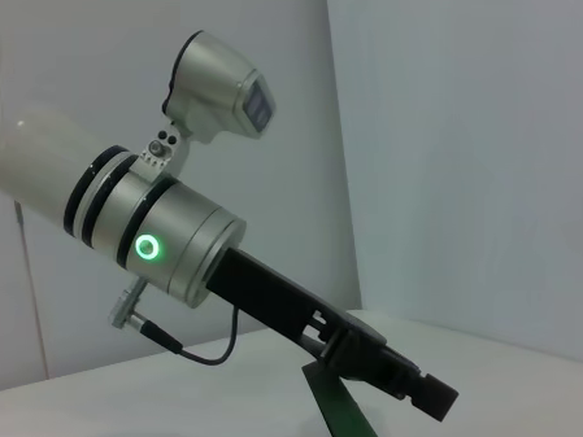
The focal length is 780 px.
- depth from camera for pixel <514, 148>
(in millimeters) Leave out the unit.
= 667
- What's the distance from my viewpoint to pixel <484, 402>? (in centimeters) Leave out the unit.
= 59.0
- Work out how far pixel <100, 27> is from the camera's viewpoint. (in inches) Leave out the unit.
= 30.7
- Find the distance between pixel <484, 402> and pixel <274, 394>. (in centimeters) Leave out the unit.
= 17.5
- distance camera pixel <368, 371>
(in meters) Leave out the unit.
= 0.401
